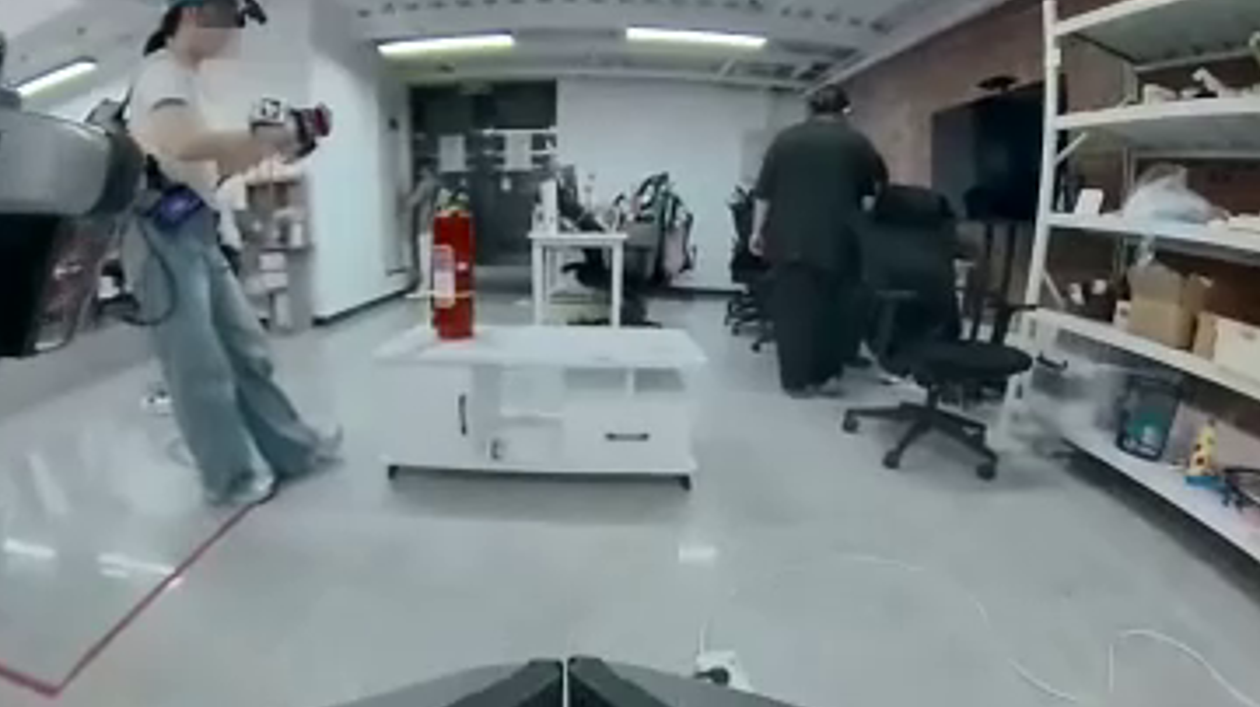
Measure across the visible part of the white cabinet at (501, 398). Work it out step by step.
Physical span: about 96.3 cm
Edge pixels: (369, 392), (690, 408)
Apparent span = sqrt((690 - 369)^2 + (408 - 392)^2) = 321 px
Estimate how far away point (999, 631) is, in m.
0.954
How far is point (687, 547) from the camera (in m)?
1.341
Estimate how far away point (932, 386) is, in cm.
185.8
